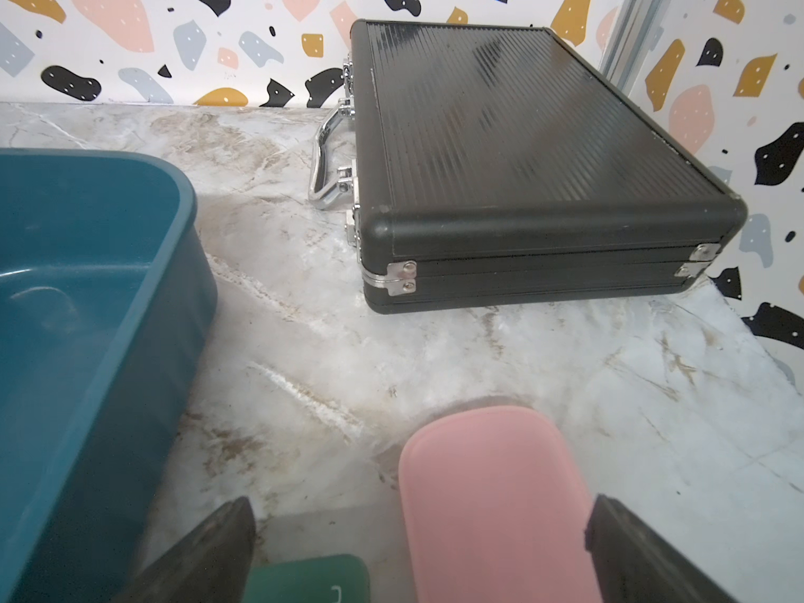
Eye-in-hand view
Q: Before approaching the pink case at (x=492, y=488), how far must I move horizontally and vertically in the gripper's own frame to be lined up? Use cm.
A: Right by 3.0 cm; down by 4.7 cm
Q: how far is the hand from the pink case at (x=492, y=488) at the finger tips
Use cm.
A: Approximately 7.3 cm
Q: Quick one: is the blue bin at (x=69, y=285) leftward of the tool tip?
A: Yes
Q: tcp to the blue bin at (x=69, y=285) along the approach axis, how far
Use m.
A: Approximately 0.122 m
